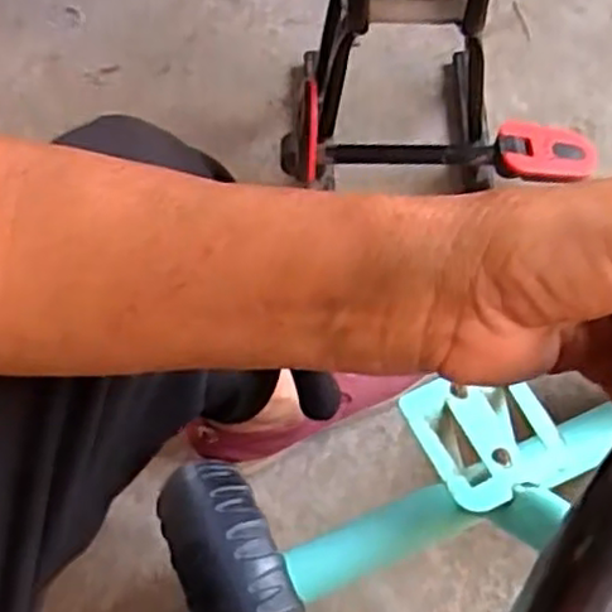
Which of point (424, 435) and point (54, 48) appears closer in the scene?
point (424, 435)

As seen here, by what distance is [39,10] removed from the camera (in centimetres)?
102.8

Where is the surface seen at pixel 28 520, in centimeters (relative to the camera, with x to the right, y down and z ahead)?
(-11.3, 8.8, 34.6)

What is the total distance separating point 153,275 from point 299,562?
1.160ft

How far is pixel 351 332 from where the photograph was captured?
0.867 ft

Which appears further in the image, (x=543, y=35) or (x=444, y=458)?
(x=543, y=35)

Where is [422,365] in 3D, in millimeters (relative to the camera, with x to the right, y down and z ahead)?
(36, 19, 266)

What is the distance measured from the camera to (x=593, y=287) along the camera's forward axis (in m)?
0.235

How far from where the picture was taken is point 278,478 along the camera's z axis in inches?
28.78

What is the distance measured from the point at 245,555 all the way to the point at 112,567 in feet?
0.801

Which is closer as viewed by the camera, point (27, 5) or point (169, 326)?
point (169, 326)

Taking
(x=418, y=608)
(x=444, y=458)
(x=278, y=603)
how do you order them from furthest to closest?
(x=418, y=608) > (x=444, y=458) > (x=278, y=603)

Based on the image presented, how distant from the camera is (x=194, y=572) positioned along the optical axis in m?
0.494

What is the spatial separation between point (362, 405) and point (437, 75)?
0.430m

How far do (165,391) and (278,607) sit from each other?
16.8 cm

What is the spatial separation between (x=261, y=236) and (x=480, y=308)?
69 millimetres

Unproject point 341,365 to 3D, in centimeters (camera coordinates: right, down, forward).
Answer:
(1.1, 1.9, 27.7)

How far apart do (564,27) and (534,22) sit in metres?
0.037

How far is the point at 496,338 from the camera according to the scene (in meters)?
0.253

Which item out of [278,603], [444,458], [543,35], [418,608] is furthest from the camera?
[543,35]

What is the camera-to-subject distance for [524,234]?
23.8cm

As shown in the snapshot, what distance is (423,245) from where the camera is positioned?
0.246 metres

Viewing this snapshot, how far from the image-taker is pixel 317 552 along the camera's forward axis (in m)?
0.574
